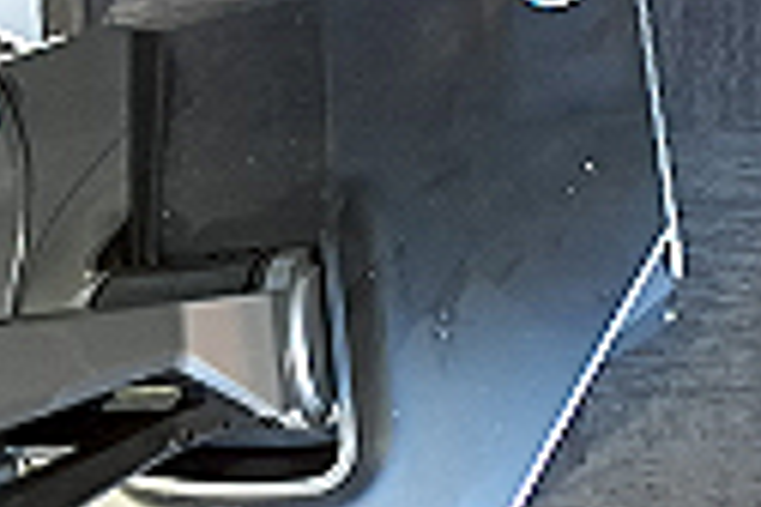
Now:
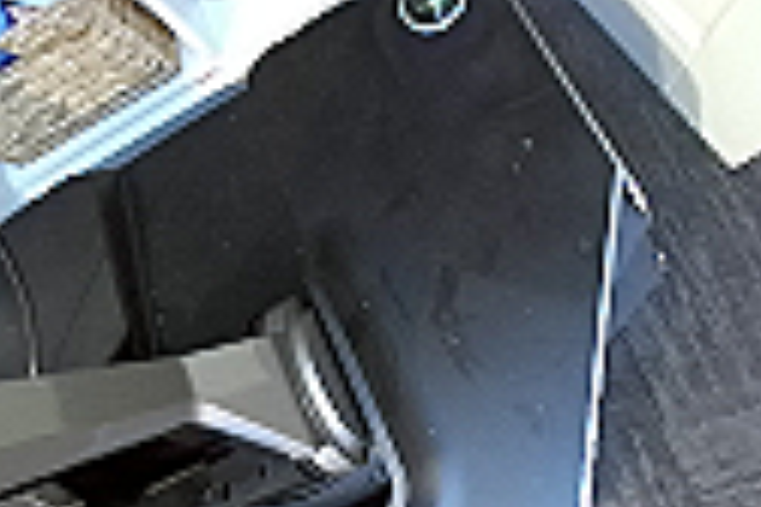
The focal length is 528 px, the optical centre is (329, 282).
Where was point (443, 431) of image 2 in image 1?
[406, 417]
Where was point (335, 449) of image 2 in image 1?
[299, 412]
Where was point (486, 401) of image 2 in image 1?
[455, 402]
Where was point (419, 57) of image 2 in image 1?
[517, 28]
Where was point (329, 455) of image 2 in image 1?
[292, 417]
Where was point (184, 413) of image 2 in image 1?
[169, 360]
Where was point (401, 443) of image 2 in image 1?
[364, 420]
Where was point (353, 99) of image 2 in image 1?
[430, 50]
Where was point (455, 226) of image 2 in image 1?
[487, 226]
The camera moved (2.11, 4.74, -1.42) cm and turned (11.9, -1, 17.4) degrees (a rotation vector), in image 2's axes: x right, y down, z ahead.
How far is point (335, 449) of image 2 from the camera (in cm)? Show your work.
Match in image 1: (299, 412)
Lens distortion: small
Without the rotation = (299, 412) rotated by (-11.9, 1, -17.4) degrees = (367, 537)
Disparity in y = 537 - 449 = 88 px
Pixels from centre = 537 - 282 = 255 px
Depth = (focal length × move down - pixels from centre × move ahead) / disparity = (528 × 4.74 - 255 × (-1.42)) / 88 = (2502.72 - (-362.1)) / 88 = 2864.82 / 88 = 32.6 cm
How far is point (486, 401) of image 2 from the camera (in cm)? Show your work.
Match in image 1: (455, 402)
Lens distortion: small
Without the rotation = (455, 402) rotated by (-11.9, 1, -17.4) degrees = (523, 475)
Disparity in y = 475 - 401 = 74 px
Pixels from centre = 475 - 282 = 193 px
Depth = (focal length × move down - pixels from centre × move ahead) / disparity = (528 × 4.74 - 193 × (-1.42)) / 74 = (2502.72 - (-274.06)) / 74 = 2776.78 / 74 = 37.5 cm
